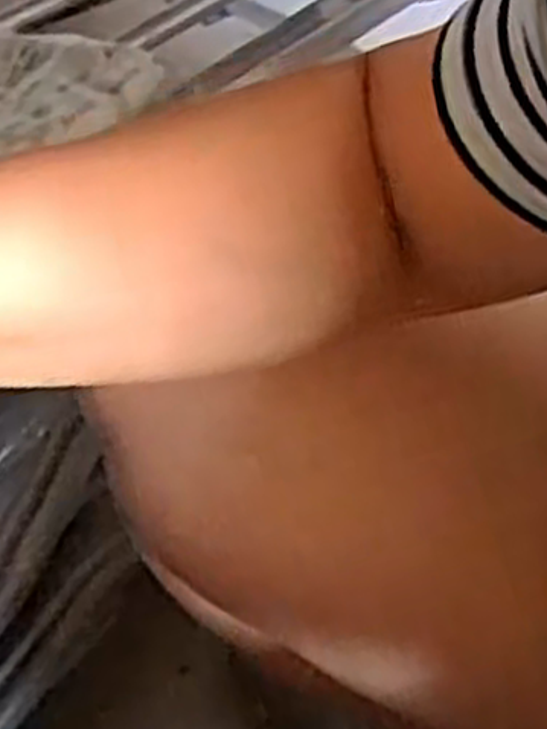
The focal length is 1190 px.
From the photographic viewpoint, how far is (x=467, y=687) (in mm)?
479

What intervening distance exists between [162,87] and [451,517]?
1.031 ft

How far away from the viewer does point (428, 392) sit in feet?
1.470

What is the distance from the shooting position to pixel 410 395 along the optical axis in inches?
17.59

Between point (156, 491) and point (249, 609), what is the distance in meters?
0.060

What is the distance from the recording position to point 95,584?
2.533 ft

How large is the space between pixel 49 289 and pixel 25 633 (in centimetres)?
51.0

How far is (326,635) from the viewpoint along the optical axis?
48.0 centimetres

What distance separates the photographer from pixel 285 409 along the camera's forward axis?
0.440 metres

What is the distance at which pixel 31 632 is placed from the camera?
75.8 cm

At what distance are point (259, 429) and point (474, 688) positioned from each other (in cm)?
13.5

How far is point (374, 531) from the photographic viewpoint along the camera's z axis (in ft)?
1.503

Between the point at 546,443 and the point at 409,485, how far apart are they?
56mm

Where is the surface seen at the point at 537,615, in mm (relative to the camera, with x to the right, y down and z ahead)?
(101, 95, 474)

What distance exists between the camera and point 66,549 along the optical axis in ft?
2.522

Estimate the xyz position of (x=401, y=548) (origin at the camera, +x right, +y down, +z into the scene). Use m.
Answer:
(0.048, 0.068, 0.460)

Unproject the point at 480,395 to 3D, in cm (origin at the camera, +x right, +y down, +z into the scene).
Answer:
(7.8, 1.1, 45.3)

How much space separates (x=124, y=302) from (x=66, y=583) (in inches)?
19.18
